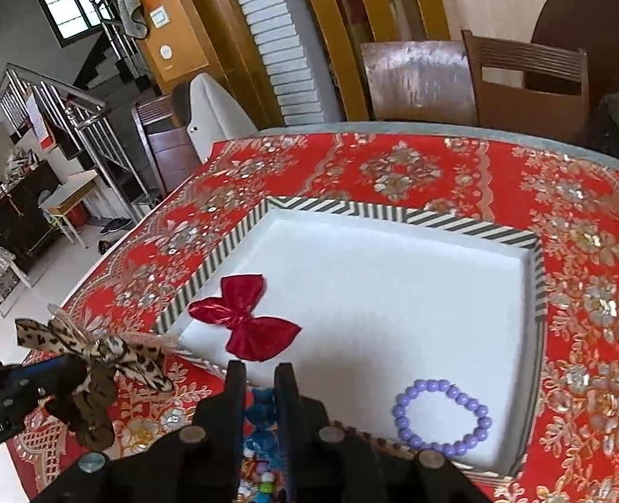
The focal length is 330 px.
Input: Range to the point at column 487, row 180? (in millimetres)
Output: About 409 mm
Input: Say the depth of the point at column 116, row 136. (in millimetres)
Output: About 1945 mm
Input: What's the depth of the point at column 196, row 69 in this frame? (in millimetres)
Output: About 1121 mm
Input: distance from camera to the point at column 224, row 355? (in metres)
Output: About 0.285 m
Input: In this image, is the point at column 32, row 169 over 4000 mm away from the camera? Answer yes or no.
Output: No
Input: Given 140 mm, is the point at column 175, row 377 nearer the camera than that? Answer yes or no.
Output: No
